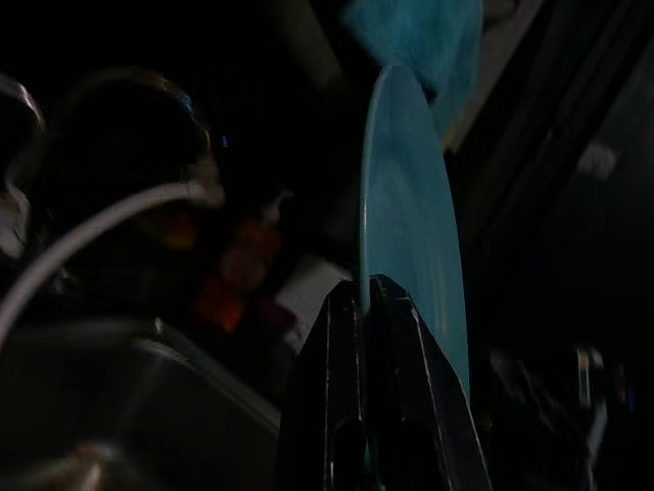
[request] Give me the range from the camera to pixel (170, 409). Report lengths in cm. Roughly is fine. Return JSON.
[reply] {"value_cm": 60}
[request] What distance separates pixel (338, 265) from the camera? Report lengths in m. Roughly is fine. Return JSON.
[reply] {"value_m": 0.89}
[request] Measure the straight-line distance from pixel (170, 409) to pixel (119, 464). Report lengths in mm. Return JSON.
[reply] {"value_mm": 97}
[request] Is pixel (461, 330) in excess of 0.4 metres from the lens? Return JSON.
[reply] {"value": false}
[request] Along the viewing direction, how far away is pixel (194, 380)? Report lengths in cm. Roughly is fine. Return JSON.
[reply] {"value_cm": 61}
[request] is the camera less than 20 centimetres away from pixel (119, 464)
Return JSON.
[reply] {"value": false}
